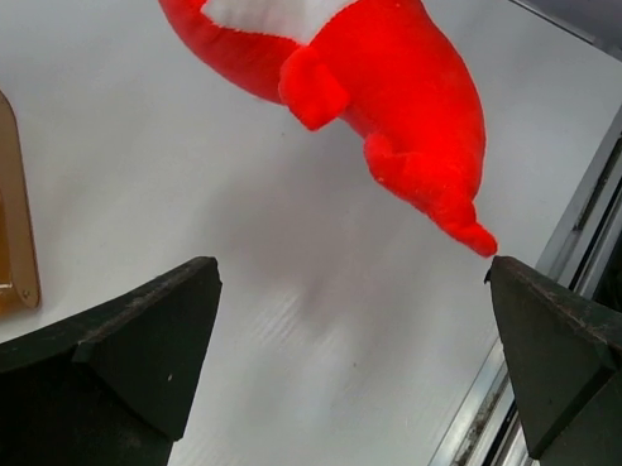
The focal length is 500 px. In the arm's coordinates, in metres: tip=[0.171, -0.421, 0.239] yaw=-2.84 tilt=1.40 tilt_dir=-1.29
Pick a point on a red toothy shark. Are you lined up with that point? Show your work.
Red toothy shark: pixel (338, 41)
Spot straight below the gripper: (330, 390)
Offset right in the image ≈ -0.008 m
Offset up in the image ≈ 0.107 m
Image right, in the arm's axes = (cos(yaw), sin(yaw)) = (cos(-2.84), sin(-2.84)) = (-0.955, -0.297)
Image up, in the arm's axes = (-sin(yaw), cos(yaw)) = (0.297, -0.955)
Move = offset right × image right + offset up × image up = -0.008 × (-0.955, -0.297) + 0.107 × (0.297, -0.955) = (0.039, -0.100) m
New position = tip + move = (0.171, -0.421) + (0.039, -0.100) = (0.210, -0.521) m
Length of the move = √(0.039² + (-0.100)²) = 0.107 m
Lined up (within 0.02 m)? 0.107 ≥ 0.02, so no
